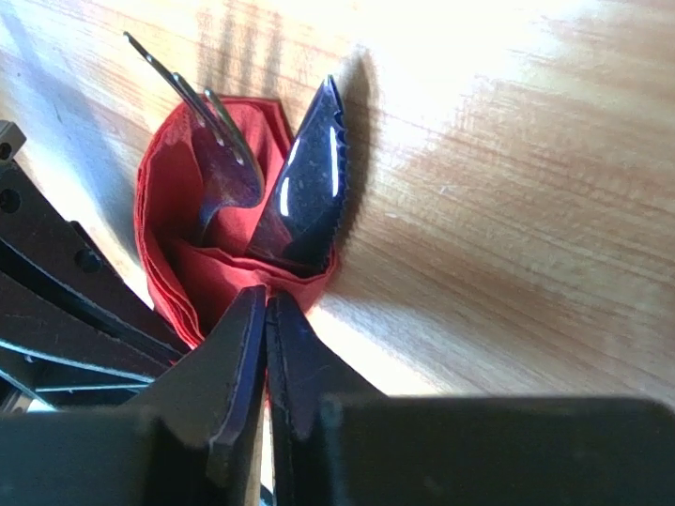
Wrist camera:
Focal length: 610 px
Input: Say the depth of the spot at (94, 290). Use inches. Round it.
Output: 8 in
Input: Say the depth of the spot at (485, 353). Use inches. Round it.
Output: 5 in
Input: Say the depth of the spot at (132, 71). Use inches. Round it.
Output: 6 in
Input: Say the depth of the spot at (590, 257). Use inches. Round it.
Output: 3 in
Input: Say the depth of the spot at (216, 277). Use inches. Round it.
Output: 6 in
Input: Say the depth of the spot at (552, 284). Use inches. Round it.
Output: 4 in
